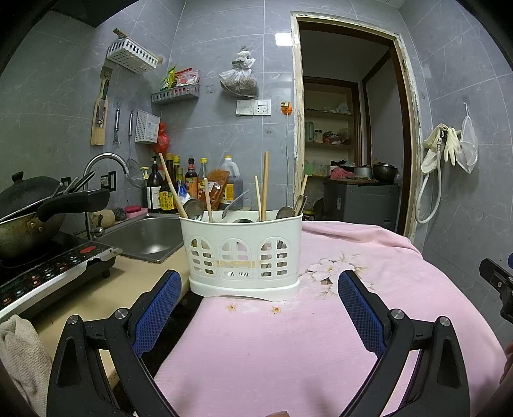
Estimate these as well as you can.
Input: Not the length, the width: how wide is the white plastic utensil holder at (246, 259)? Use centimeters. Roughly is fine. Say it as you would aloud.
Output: seventeen centimetres
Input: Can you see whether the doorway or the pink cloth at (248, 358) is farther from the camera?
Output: the doorway
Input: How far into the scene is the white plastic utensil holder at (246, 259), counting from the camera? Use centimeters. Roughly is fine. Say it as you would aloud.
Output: twenty-seven centimetres
